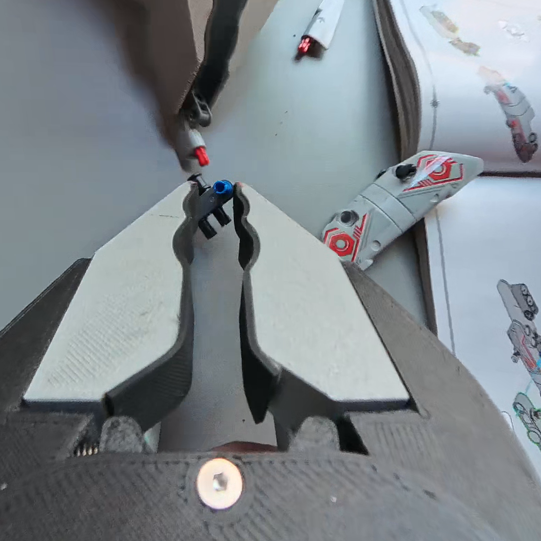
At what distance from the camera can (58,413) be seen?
61 millimetres

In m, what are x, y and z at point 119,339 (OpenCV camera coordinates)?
(-0.030, 0.013, 0.073)

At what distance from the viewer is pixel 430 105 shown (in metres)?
0.176

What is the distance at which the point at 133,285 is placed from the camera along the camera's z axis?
0.085 metres

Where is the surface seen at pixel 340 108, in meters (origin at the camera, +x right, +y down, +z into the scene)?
(0.034, -0.084, 0.191)

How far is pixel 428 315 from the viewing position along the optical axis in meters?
0.182

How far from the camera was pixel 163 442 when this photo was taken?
146mm

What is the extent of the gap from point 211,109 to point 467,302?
0.145m

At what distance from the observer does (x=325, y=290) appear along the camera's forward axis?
0.091 metres

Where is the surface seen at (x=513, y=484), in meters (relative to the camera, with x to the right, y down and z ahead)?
(0.033, 0.029, 0.063)

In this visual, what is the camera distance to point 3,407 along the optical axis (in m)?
0.060

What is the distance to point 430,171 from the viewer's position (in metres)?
0.170

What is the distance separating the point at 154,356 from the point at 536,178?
0.701 feet

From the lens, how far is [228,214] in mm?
166
